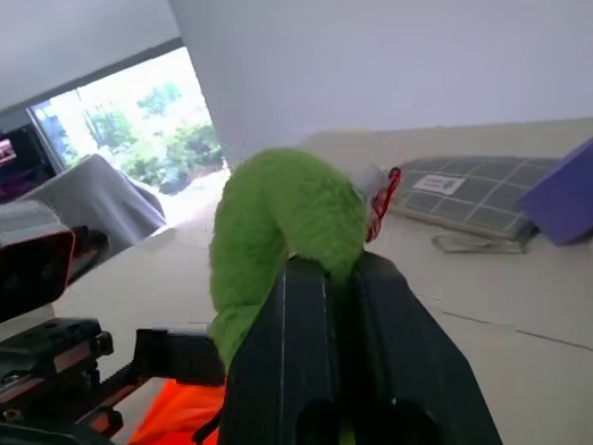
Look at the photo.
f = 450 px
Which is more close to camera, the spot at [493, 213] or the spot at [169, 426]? The spot at [169, 426]
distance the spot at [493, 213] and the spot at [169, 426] 301 millimetres
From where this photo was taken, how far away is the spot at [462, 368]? 63 millimetres
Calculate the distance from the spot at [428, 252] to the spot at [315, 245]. 329 millimetres
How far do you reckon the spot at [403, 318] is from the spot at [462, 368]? 11 millimetres
